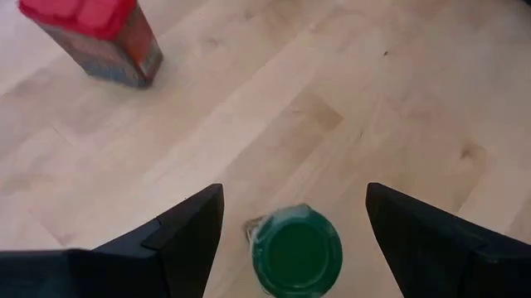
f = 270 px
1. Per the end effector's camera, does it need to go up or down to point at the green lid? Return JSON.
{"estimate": "down"}
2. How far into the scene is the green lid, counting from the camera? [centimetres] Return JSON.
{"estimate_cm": 12.6}
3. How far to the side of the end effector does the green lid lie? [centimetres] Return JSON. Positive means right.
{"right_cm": 0.4}
